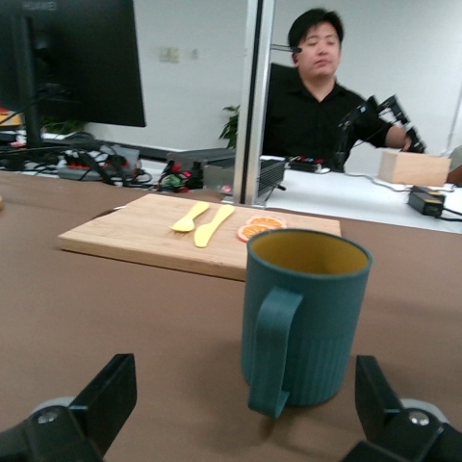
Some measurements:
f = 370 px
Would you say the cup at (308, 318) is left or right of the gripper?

Right for the cup at (308, 318).

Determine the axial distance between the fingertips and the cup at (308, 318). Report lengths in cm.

Still 4.9 centimetres.

